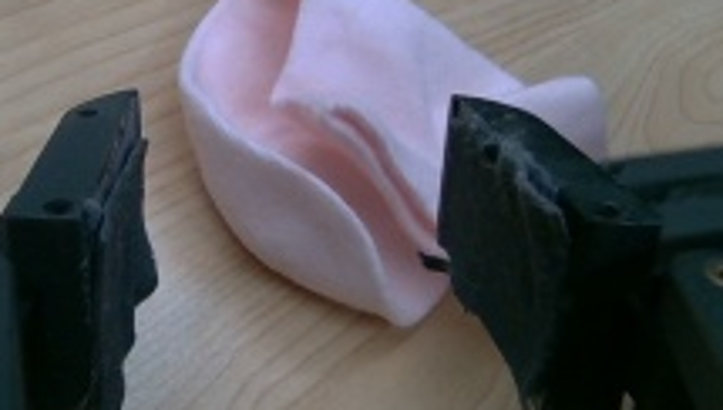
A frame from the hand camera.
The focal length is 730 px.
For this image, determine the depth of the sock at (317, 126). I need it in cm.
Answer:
13.7
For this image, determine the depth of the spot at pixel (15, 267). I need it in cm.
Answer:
6.9
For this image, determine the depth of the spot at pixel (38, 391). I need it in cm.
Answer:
7.5
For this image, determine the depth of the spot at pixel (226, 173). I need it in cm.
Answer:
14.1
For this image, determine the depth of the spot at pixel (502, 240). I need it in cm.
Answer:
9.3
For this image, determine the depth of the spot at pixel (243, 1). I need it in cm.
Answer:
16.4
